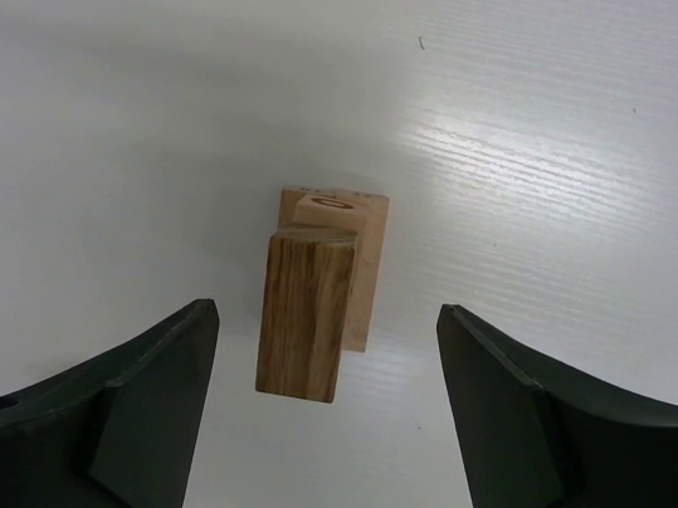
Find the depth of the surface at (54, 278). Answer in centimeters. 25.6 cm
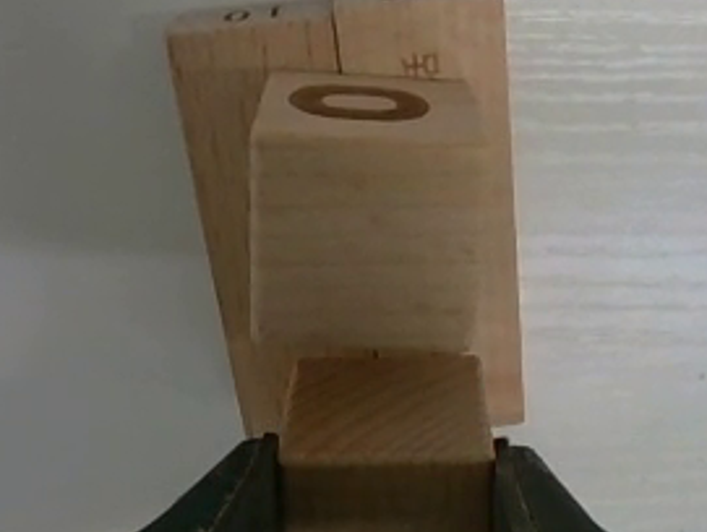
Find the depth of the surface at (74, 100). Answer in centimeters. 16.7 cm
